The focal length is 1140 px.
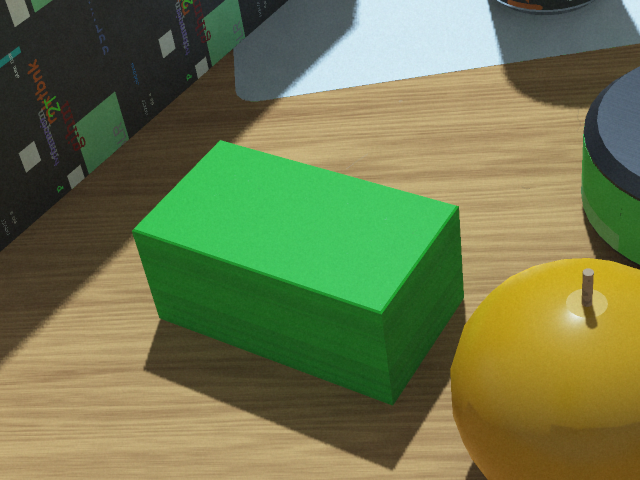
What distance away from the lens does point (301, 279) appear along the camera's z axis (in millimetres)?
319

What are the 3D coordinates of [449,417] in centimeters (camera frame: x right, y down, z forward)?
(3.7, 5.1, 32.7)

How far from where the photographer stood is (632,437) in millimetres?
258

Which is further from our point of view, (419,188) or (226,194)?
(419,188)

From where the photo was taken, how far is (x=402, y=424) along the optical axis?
32.7 cm

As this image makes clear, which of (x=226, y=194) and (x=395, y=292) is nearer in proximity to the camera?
(x=395, y=292)

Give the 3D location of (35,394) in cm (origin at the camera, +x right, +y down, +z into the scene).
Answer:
(-8.8, 4.8, 35.3)

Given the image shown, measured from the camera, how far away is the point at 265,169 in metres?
0.36

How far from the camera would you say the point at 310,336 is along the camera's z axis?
331 mm

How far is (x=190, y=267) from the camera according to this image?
0.34m

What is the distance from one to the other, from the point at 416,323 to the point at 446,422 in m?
0.03

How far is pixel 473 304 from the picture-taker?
0.36 metres

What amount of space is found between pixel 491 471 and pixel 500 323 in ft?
0.12

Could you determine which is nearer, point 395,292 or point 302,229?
point 395,292

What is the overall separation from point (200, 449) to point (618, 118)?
0.17m

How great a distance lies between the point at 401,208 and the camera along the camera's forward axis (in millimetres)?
336

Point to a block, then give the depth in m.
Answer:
(305,267), 0.323 m

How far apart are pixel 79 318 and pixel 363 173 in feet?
0.37
